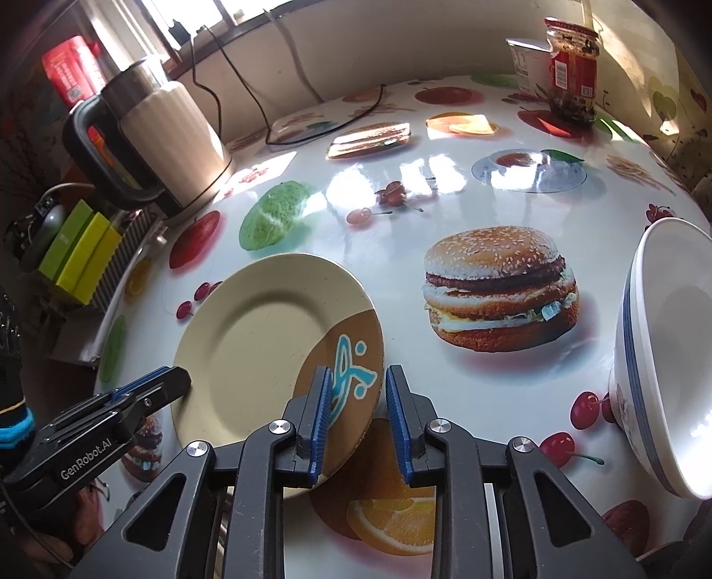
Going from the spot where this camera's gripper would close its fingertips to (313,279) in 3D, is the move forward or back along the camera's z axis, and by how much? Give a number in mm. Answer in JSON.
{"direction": "forward", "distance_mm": 29}

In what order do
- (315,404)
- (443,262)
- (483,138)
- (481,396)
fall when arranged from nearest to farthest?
(315,404), (481,396), (443,262), (483,138)

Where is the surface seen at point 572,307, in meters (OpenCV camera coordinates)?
(0.121, 0.003, 0.117)

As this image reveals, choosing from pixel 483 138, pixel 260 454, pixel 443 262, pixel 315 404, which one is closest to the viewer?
pixel 260 454

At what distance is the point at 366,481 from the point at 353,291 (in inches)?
3.80

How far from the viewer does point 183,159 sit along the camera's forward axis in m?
0.257

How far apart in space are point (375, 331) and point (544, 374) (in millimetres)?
88

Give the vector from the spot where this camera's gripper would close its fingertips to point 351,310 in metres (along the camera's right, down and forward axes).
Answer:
(-0.003, -0.033, 0.010)

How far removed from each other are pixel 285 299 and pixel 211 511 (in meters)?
0.130

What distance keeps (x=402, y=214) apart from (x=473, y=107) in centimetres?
21.9

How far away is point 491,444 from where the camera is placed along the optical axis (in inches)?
2.80

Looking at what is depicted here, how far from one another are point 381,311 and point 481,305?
0.185ft

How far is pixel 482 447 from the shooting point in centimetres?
7.0

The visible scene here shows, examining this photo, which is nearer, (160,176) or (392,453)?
(392,453)

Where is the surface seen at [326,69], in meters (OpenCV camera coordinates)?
(-0.052, -0.421, 0.359)

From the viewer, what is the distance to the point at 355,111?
32.2 centimetres

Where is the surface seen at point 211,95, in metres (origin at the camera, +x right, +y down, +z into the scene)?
(-0.278, -0.401, 0.359)

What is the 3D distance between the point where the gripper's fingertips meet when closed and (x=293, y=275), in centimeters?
7.5

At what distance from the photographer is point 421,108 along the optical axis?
277 mm

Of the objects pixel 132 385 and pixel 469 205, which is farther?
pixel 469 205

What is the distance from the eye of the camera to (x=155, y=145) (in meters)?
0.221

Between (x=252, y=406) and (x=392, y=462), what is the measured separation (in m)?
0.083

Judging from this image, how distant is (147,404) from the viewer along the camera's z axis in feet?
0.367

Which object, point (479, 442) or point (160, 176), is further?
point (160, 176)

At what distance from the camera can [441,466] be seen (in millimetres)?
65

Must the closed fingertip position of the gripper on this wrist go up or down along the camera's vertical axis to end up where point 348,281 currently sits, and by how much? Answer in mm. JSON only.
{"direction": "up", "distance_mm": 48}

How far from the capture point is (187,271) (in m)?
0.241
